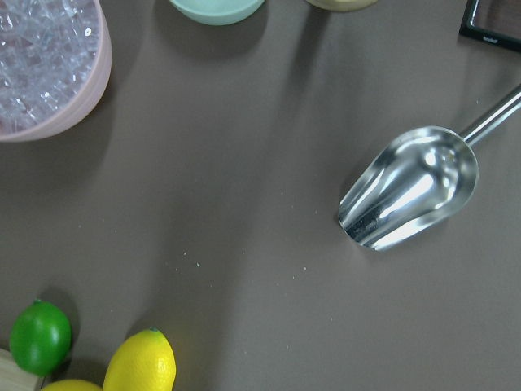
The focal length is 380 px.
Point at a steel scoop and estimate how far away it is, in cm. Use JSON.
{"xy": [420, 179], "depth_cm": 39.8}
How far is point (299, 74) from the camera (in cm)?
43.5
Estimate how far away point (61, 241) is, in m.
0.420
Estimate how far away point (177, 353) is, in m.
0.407
